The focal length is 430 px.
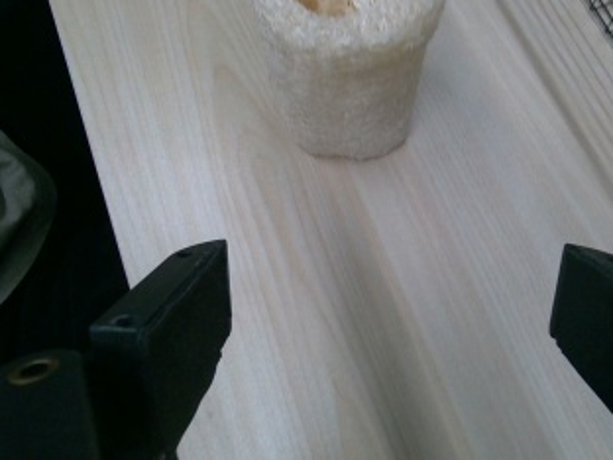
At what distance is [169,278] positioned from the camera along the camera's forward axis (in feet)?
0.27

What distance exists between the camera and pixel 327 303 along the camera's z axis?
179 millimetres

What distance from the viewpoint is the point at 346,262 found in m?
0.18

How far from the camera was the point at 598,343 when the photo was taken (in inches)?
3.06

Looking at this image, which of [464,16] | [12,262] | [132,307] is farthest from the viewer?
[12,262]

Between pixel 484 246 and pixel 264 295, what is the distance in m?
0.10

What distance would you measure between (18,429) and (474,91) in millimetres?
198

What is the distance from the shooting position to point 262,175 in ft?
0.65

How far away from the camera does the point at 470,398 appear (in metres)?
0.16

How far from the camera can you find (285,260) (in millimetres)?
186

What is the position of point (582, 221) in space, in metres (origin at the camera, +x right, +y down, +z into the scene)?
(0.118, -0.004, 0.171)

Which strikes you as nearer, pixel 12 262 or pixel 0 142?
pixel 12 262

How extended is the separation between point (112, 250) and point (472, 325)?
0.24 metres

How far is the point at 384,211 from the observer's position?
18.5 cm

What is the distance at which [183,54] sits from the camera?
0.22 meters

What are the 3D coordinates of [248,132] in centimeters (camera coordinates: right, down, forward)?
(-2.6, -4.5, 20.3)

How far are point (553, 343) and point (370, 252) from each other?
82 mm

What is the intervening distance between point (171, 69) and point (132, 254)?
9.2 cm

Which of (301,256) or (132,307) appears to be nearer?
(132,307)

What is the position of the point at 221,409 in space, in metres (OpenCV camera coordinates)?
(-0.034, 0.072, 0.175)

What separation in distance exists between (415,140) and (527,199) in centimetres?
5.5

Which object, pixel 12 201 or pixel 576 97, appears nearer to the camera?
pixel 576 97

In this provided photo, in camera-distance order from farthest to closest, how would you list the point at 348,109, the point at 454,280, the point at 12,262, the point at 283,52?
1. the point at 12,262
2. the point at 454,280
3. the point at 348,109
4. the point at 283,52
